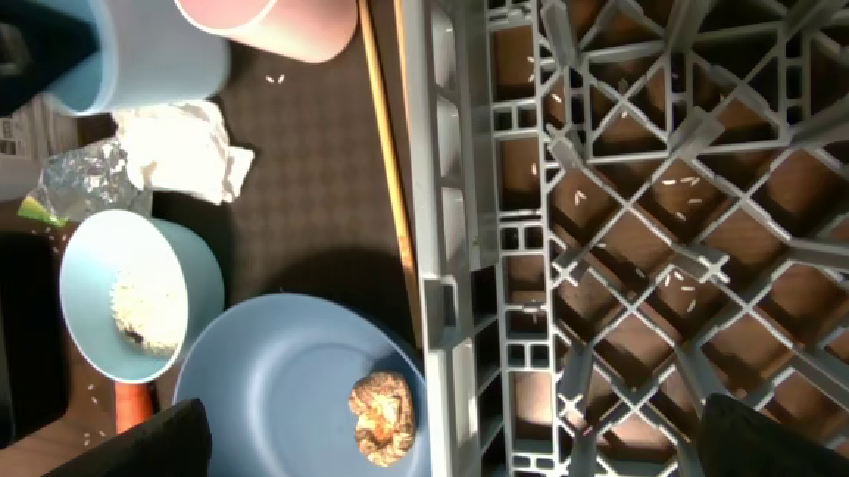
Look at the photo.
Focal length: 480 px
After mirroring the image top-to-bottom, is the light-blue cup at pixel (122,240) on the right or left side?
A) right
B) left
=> B
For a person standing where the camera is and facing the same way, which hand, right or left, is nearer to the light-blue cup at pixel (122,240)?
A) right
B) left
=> B
